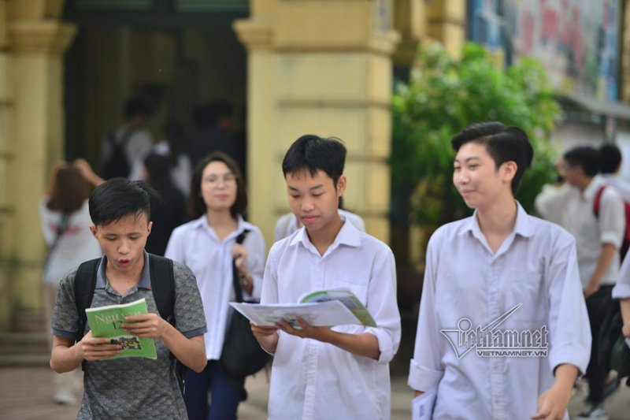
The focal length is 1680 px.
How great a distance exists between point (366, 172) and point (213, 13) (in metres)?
3.04

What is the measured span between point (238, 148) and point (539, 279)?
44.8 ft

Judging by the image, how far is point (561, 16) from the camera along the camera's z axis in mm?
35094

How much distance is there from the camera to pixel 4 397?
1498cm

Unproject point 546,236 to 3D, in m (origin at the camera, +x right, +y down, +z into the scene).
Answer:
(0.92, 0.11, 6.65)

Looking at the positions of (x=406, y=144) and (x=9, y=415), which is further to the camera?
(x=406, y=144)

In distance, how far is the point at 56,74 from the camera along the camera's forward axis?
1925 centimetres

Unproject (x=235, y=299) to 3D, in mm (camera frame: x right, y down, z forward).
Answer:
(-476, 540, 10102)

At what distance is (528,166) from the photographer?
7.34 m

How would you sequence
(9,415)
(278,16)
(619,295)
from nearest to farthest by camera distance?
(619,295) < (9,415) < (278,16)

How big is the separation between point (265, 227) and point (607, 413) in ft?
16.2

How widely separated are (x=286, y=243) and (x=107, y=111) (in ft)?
64.8

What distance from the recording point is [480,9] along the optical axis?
87.1 ft

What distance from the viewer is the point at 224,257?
10.3 meters

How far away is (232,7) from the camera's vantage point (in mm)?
19266

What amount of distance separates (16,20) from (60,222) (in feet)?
14.7

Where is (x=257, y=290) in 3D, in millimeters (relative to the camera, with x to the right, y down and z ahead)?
(-354, 497, 10406)

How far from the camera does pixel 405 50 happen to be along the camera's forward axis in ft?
74.8

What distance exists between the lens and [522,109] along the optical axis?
61.6 ft

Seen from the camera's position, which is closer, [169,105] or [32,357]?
[32,357]

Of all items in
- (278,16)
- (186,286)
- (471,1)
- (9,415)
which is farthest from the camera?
(471,1)

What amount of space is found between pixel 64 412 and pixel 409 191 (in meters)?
8.46

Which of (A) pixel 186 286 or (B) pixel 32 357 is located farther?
(B) pixel 32 357
